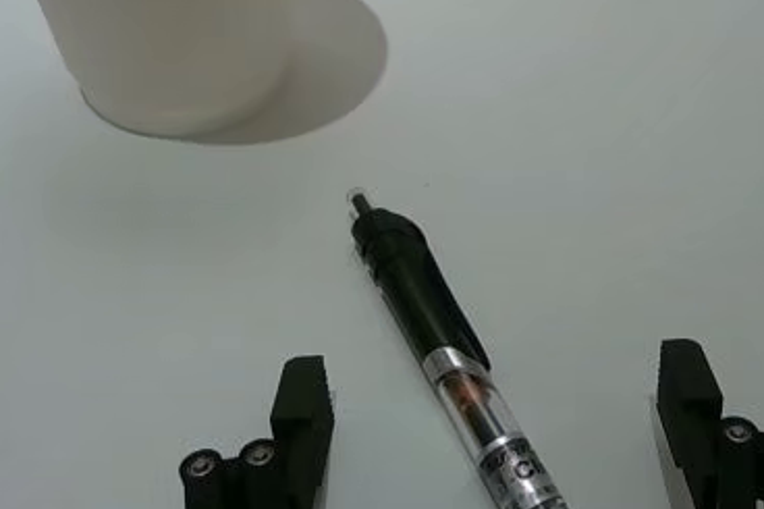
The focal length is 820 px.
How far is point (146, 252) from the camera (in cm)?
21.8
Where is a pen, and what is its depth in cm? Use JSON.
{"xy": [391, 246], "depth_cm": 20.7}
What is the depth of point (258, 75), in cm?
23.9
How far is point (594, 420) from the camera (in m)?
0.193
